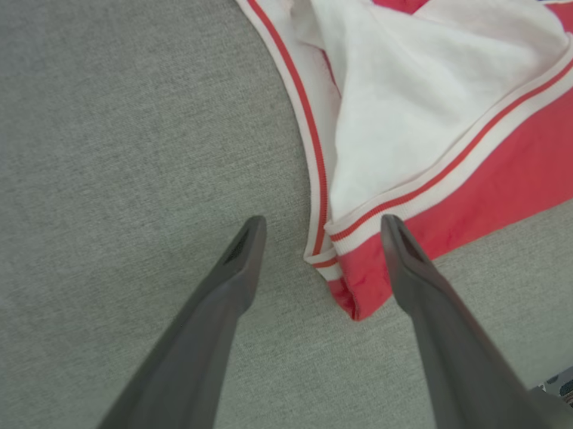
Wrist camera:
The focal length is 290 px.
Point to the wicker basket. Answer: No wicker basket in view, so I can't say.
Any garment in view? Answer yes or no. Answer: yes
Point (135, 59): more than 20 cm from the lens or not? Answer yes or no. Answer: no
Guess how far point (283, 357) is from the lens. (Unit: centimeters) Round it. Answer in a sentence. Answer: I'd estimate 16 cm.
